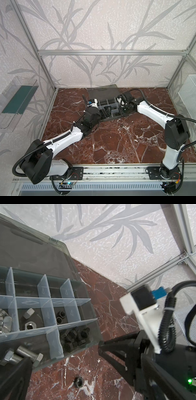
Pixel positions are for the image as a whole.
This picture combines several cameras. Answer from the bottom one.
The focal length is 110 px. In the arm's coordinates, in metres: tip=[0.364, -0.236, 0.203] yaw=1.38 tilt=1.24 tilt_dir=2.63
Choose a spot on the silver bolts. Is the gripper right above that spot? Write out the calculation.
Silver bolts: pixel (27, 353)
Spot straight below the gripper: (19, 379)
Gap right in the image ≈ -0.004 m
Gap up in the image ≈ 0.039 m
Image right, in the arm's axes = (cos(yaw), sin(yaw)) = (cos(1.38), sin(1.38)) = (0.190, 0.982)
Image up, in the arm's axes = (-sin(yaw), cos(yaw)) = (-0.982, 0.190)
Move = gap right × image right + gap up × image up = -0.004 × (0.190, 0.982) + 0.039 × (-0.982, 0.190) = (-0.039, 0.003) m
Target = tip + move = (0.364, -0.236) + (-0.039, 0.003) = (0.325, -0.233) m
Distance to move = √((-0.039)² + 0.003²) = 0.039 m
Lined up (within 0.02 m)? 0.039 ≥ 0.02, so no
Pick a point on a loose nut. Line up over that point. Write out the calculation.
Loose nut: pixel (78, 381)
Spot straight below the gripper: (19, 379)
Gap right in the image ≈ 0.139 m
Gap up in the image ≈ 0.001 m
Image right, in the arm's axes = (cos(yaw), sin(yaw)) = (cos(1.38), sin(1.38)) = (0.190, 0.982)
Image up, in the arm's axes = (-sin(yaw), cos(yaw)) = (-0.982, 0.190)
Move = gap right × image right + gap up × image up = 0.139 × (0.190, 0.982) + 0.001 × (-0.982, 0.190) = (0.025, 0.137) m
Target = tip + move = (0.364, -0.236) + (0.025, 0.137) = (0.389, -0.099) m
Distance to move = √(0.025² + 0.137²) = 0.139 m
Lined up to begin with (within 0.02 m)? 0.139 ≥ 0.02, so no
